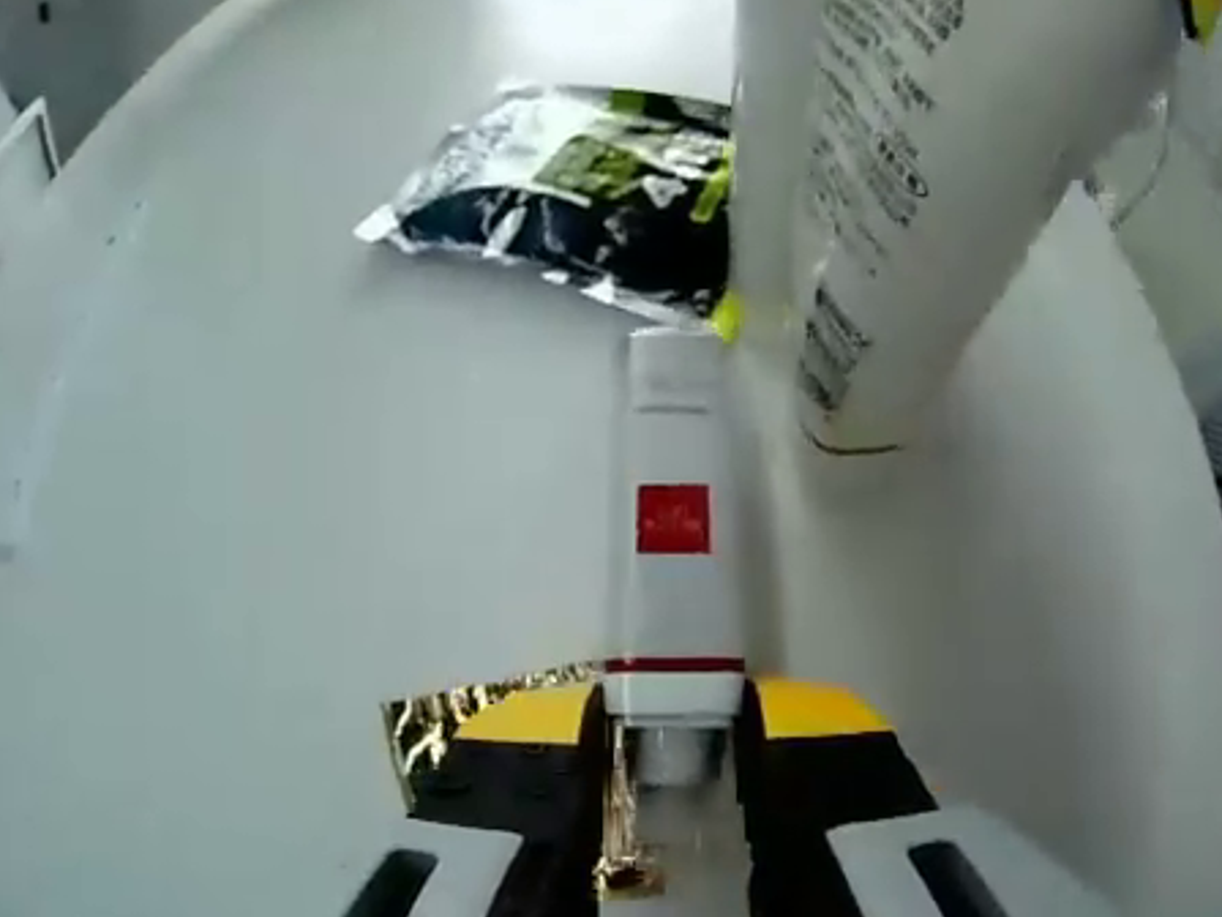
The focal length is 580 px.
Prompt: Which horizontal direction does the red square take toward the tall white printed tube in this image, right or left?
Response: right

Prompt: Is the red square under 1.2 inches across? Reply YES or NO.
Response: YES

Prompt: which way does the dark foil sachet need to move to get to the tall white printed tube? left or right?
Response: right

